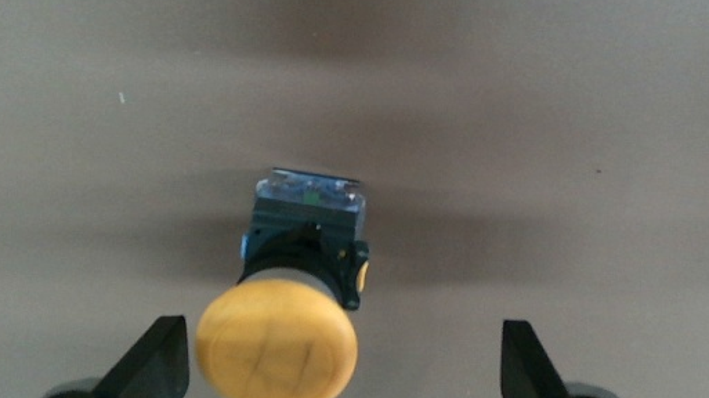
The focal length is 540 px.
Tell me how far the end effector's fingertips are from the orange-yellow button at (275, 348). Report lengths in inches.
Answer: 2
